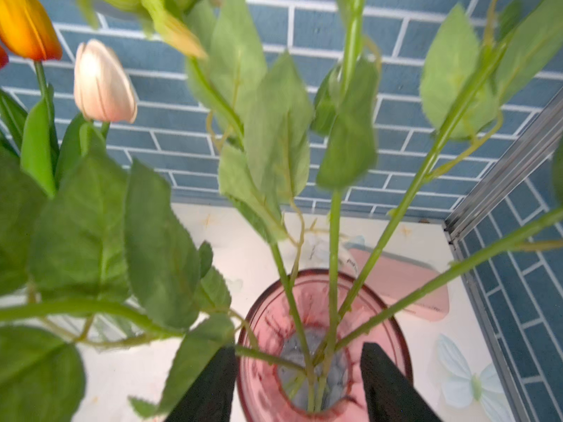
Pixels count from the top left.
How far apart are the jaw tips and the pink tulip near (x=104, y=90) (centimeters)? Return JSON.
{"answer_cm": 19.3}
